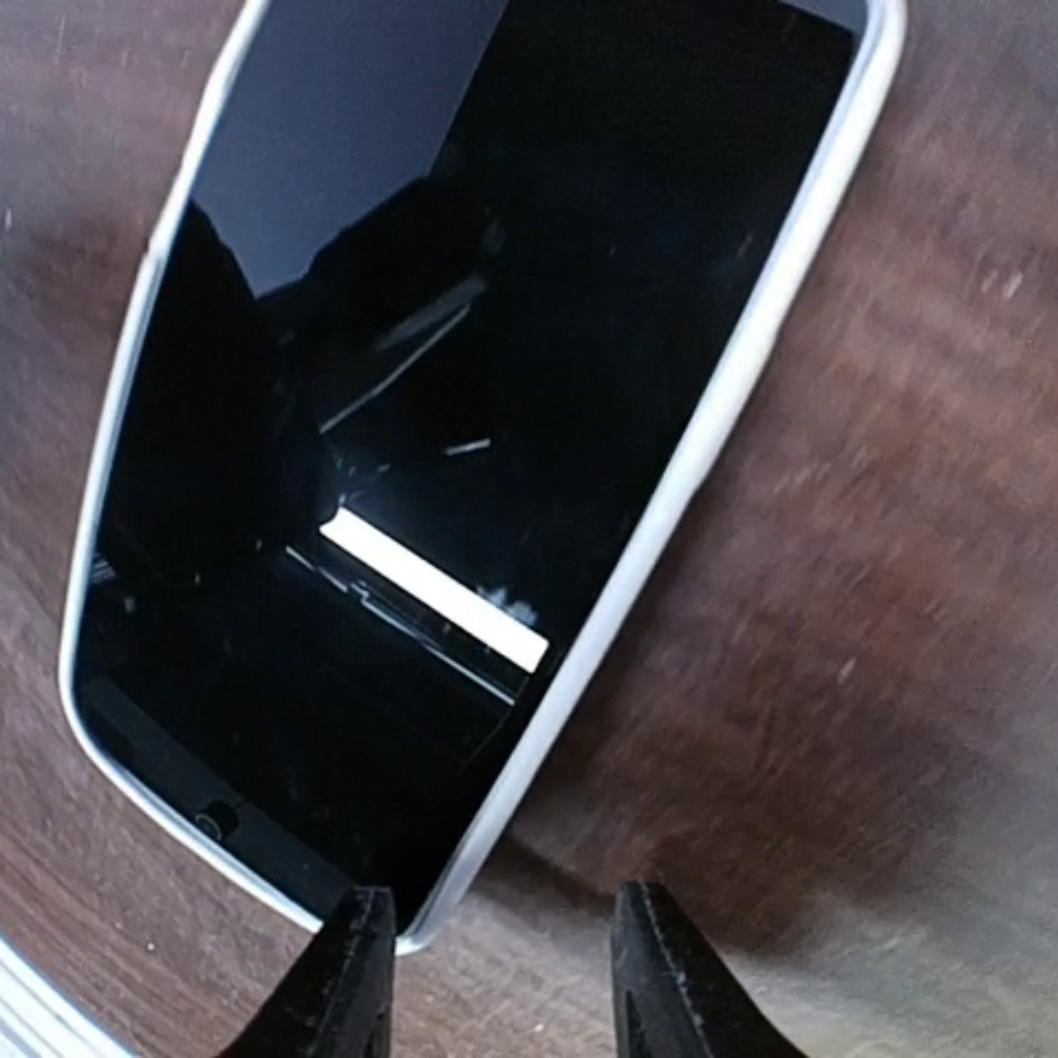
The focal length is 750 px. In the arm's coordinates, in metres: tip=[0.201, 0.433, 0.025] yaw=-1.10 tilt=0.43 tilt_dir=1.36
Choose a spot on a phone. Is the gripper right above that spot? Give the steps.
Phone: pixel (481, 252)
Spot straight below the gripper: (524, 882)
Error right in the picture ≈ 0.001 m
Error up in the picture ≈ 0.085 m
Picture right, in the arm's axes = (cos(yaw), sin(yaw)) = (cos(-1.10), sin(-1.10)) = (0.454, -0.891)
Picture up, in the arm's axes = (-sin(yaw), cos(yaw)) = (0.891, 0.454)
Move = error right × picture right + error up × picture up = 0.001 × (0.454, -0.891) + 0.085 × (0.891, 0.454) = (0.076, 0.038) m
New position = tip + move = (0.201, 0.433) + (0.076, 0.038) = (0.277, 0.471) m
Distance to move = √(0.076² + 0.038²) = 0.085 m
Lined up (within 0.02 m)? 0.085 ≥ 0.02, so no
